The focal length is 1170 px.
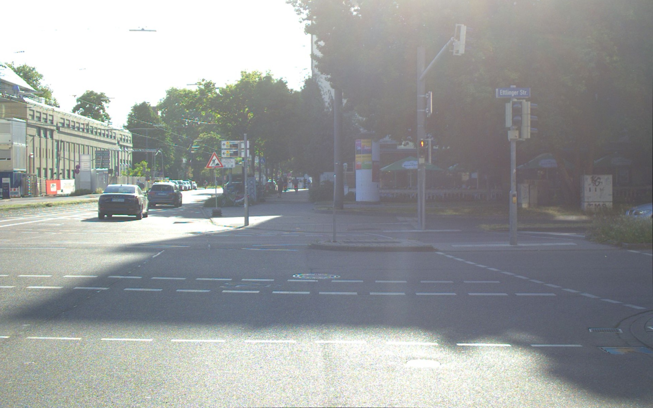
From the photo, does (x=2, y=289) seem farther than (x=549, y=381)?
Yes

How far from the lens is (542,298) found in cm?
1609

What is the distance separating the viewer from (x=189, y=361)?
403 inches

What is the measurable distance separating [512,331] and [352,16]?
1421 inches

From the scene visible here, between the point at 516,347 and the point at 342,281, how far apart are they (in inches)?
277

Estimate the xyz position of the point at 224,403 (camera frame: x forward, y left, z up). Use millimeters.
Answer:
(8250, 709, -1434)

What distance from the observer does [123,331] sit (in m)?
12.2

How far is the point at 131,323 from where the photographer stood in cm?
1278

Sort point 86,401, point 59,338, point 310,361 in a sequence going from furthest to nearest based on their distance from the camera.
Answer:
point 59,338 > point 310,361 > point 86,401

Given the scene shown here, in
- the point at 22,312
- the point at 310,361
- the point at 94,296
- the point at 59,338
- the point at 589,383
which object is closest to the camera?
the point at 589,383

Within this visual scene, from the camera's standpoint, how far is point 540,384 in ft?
31.3

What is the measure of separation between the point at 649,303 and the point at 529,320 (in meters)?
2.61

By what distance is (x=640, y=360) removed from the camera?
10720 mm

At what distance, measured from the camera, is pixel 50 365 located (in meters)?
9.82

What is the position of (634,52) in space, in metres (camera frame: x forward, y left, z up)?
(42.13, -11.20, 5.29)

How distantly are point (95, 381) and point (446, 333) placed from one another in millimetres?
4537

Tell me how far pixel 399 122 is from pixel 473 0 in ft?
19.4

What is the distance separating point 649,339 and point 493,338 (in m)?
1.59

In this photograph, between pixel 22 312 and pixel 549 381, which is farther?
pixel 22 312

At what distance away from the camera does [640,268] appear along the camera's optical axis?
20.2 m

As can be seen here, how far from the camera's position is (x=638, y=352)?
36.9ft

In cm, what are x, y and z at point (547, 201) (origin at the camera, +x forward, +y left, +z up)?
(4974, -951, -5)

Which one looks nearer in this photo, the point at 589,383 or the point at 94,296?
the point at 589,383
